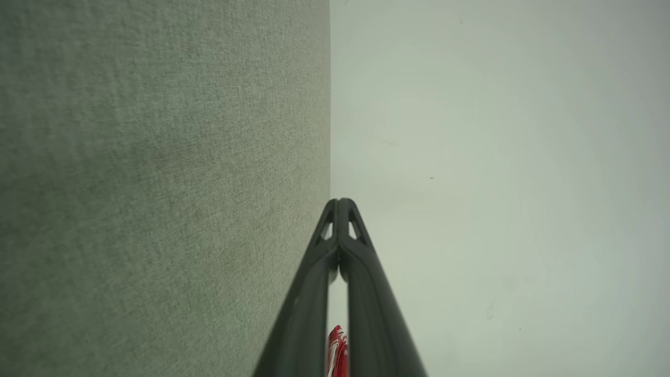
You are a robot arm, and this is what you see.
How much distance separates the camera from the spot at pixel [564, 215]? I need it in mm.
370 millimetres.
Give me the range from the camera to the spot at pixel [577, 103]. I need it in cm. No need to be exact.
32 centimetres.
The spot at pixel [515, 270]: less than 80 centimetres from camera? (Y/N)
Y.
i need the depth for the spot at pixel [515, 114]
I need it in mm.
335 millimetres.
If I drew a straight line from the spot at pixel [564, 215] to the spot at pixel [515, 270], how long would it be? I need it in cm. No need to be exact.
12 centimetres.
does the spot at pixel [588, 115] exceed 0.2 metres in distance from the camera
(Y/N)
Y.
